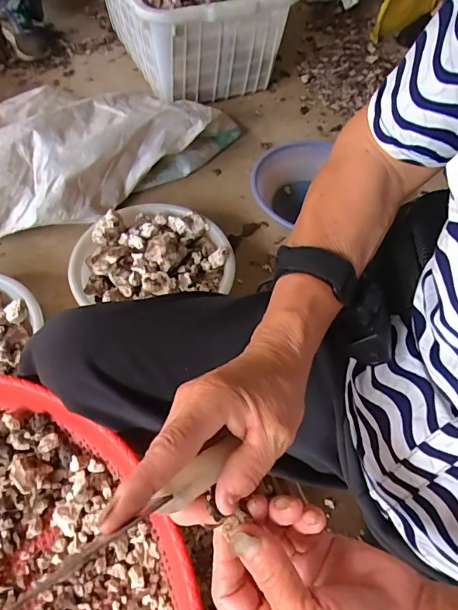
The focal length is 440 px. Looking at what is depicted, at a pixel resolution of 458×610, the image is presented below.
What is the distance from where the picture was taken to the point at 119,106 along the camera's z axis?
91.9 cm

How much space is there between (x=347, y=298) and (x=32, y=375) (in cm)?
30.8

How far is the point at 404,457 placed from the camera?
317 millimetres

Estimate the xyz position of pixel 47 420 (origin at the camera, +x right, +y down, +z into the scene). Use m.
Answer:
(-0.182, 0.115, 0.449)

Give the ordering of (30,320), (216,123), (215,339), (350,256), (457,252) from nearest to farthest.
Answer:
(457,252), (350,256), (215,339), (30,320), (216,123)

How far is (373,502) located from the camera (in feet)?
1.24

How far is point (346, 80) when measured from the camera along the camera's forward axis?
131.1 centimetres

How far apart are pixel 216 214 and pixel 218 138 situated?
0.741ft

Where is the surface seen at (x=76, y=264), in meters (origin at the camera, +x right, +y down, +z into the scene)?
(-0.294, -0.079, 0.848)

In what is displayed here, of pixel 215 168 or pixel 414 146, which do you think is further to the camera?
pixel 215 168

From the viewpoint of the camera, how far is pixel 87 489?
421 millimetres

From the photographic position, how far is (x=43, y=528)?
42.0 centimetres

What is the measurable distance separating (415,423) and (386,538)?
119mm

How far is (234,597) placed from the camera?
0.25 m

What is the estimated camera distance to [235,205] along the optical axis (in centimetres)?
104.8

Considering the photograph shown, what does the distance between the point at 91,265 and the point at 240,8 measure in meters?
0.73

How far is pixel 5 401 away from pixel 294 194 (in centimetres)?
82.8

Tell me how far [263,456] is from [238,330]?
0.506ft

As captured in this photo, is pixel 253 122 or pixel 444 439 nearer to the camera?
pixel 444 439

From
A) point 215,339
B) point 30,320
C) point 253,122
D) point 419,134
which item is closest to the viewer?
point 419,134

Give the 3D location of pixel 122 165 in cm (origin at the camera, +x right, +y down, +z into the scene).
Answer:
(-23.0, -30.0, 93.8)

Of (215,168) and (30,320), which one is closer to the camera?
(30,320)

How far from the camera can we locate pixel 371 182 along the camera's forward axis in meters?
0.33
